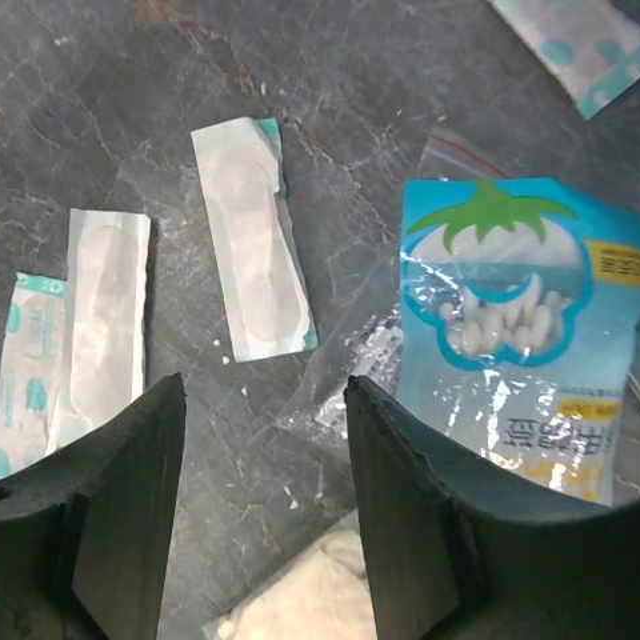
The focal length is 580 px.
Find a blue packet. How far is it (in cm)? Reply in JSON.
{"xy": [530, 263], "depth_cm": 18.3}
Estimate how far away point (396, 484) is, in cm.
9.1
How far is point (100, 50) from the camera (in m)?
0.217
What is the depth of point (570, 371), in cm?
18.2
